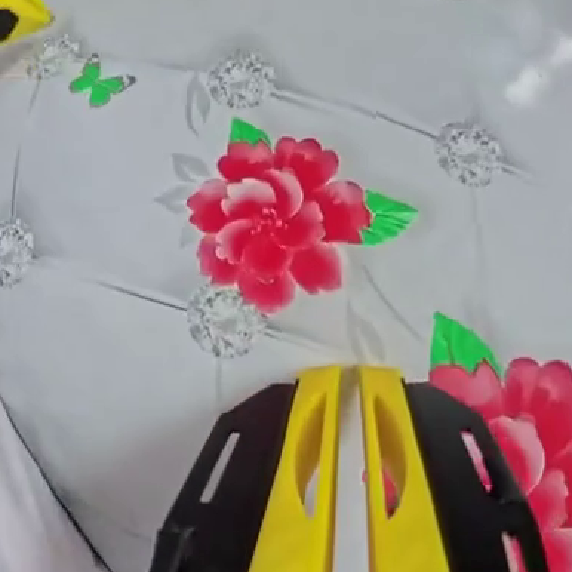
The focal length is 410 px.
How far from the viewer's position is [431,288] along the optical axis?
0.163 meters

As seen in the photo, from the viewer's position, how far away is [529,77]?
0.585 ft

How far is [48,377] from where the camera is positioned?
6.63 inches

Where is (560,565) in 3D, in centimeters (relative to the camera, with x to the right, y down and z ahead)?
(13.0, 12.6, 13.6)

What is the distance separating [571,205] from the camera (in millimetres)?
165

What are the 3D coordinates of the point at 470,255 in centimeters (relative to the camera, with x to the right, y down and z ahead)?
(7.6, -1.5, 16.4)

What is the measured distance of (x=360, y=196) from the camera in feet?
0.563

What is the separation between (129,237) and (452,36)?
0.595 ft

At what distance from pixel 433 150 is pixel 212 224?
0.326 ft

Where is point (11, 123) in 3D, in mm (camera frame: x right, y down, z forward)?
(-144, -91, 191)

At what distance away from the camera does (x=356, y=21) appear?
189 millimetres

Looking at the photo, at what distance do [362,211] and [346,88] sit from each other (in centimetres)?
6.1

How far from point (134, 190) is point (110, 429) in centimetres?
10.2

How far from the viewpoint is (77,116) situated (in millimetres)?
187

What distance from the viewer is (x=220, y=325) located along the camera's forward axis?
0.165 m

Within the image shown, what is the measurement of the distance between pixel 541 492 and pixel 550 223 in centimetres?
12.2

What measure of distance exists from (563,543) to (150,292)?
0.718ft

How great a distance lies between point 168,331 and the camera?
0.545 ft
